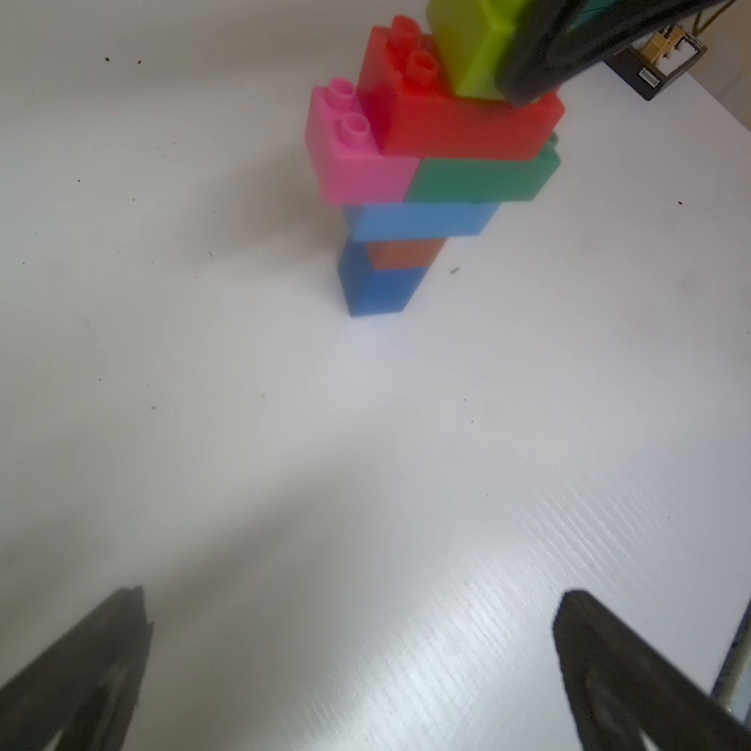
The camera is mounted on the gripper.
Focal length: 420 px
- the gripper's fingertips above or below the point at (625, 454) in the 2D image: Below
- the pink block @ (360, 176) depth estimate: 14.1 cm
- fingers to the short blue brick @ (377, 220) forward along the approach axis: 10.6 cm
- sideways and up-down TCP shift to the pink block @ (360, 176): Right by 0.3 cm, up by 8.0 cm
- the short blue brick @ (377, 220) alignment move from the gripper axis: Right by 0.9 cm, up by 6.4 cm
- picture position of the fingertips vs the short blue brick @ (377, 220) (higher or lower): Lower
